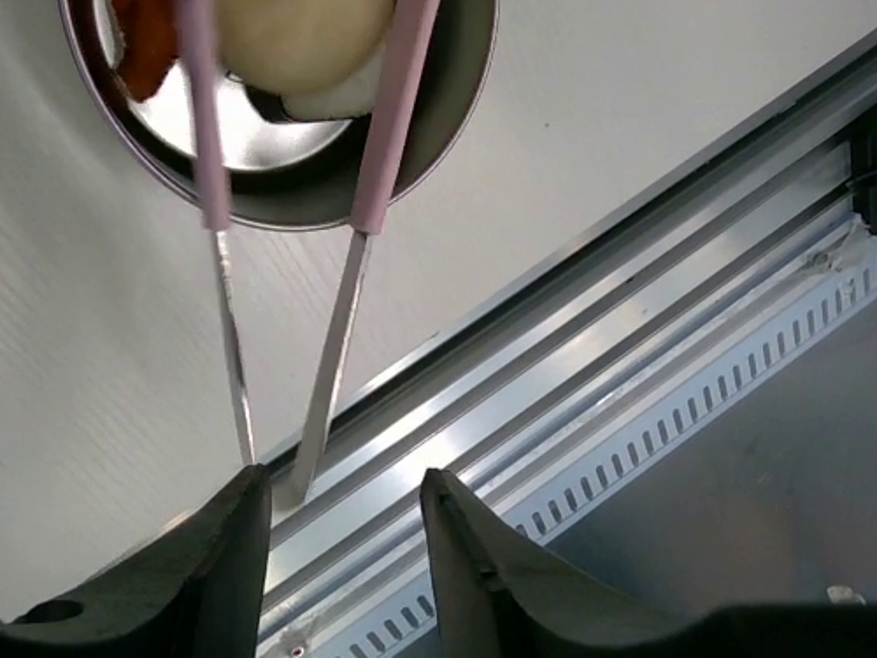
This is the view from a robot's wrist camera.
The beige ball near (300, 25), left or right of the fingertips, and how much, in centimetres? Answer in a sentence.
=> Measured sideways from the fingers, the position of the beige ball near (300, 25) is 1.3 centimetres left.
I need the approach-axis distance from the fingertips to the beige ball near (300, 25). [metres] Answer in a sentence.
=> The gripper's remaining advance to be level with the beige ball near (300, 25) is 0.092 metres.
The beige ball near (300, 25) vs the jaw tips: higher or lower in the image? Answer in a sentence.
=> The beige ball near (300, 25) is higher in the image.
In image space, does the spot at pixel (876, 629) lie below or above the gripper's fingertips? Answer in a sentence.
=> The spot at pixel (876, 629) appears below the gripper's fingertips in the photo.
